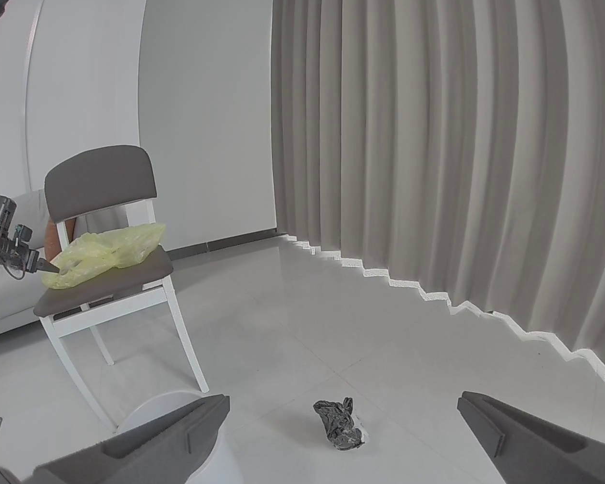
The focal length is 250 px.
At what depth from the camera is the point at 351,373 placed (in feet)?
2.499

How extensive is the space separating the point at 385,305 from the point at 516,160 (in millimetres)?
884

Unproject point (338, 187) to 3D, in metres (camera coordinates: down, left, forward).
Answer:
(-0.390, -0.250, 1.760)

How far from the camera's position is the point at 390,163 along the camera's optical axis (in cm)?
134.3

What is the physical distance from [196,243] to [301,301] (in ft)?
4.309

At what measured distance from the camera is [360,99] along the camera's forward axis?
1.433 m

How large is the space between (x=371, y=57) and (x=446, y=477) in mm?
1797

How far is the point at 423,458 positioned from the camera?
429mm

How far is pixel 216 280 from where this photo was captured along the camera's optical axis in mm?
1611

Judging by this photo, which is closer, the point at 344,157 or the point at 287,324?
the point at 287,324

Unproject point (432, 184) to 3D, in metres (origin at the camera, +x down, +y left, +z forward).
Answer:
(-0.287, -0.606, 1.083)

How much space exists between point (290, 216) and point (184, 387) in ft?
5.844

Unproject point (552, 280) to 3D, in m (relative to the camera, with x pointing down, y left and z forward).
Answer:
(0.120, -0.964, 0.670)

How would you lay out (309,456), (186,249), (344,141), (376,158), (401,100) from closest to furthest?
(309,456) < (401,100) < (376,158) < (344,141) < (186,249)

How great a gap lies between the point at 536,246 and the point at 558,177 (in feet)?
0.939

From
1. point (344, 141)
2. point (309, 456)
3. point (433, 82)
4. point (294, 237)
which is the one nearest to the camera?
point (309, 456)

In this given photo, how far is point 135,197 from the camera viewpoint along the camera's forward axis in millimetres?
814

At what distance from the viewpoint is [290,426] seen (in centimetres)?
58.5

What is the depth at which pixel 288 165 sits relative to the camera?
2203 mm

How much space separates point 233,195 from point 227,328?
1.451m

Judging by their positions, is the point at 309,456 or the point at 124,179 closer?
the point at 309,456

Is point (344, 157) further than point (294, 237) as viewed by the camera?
No

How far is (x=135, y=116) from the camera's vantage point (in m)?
1.143
